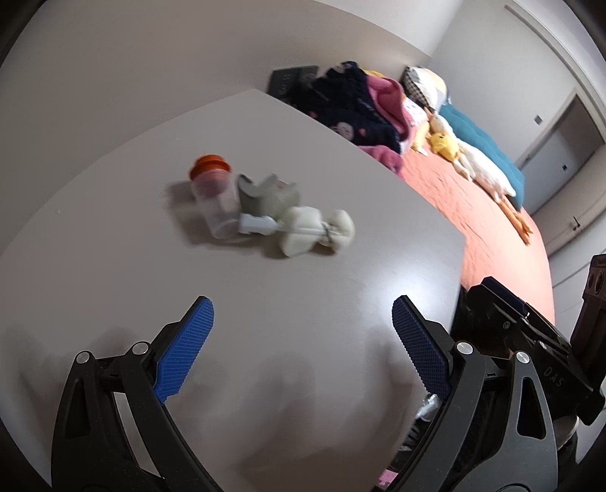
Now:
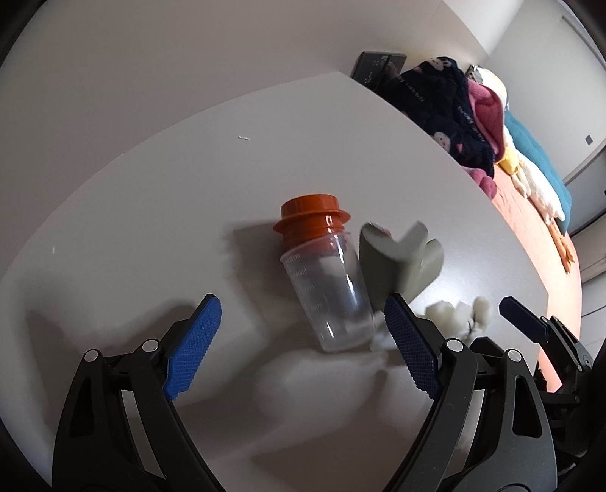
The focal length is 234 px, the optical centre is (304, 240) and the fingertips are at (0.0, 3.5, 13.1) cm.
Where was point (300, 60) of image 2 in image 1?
[220, 85]
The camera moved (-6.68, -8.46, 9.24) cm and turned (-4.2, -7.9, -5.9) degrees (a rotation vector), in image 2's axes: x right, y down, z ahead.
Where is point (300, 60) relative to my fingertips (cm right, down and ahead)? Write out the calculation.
Same point in image 1: (220, 85)
Lens distortion: too large to triangulate
Estimated depth: about 21.8 cm
Right of the camera: about -0.5 cm
Down from the camera: about -21.6 cm
Offset = (right, down, depth) - fingertips = (-0.5, -21.6, 21.8) - (0.0, 3.5, 13.1) = (-0.5, -25.1, 8.7) cm
Would closing now pinch that exact spot? no
